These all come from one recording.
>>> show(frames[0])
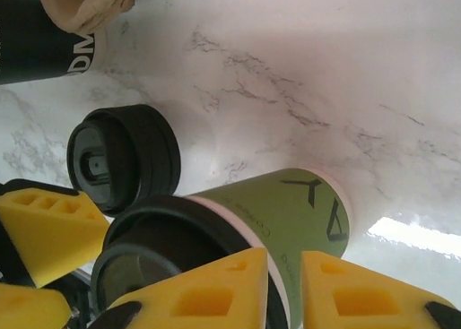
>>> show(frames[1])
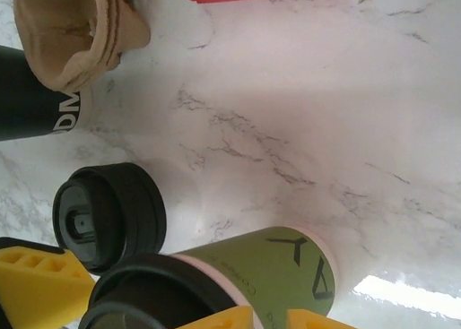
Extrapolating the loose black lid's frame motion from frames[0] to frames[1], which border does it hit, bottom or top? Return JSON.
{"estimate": "bottom"}
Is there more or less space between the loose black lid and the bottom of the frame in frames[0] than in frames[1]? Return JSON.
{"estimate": "more"}
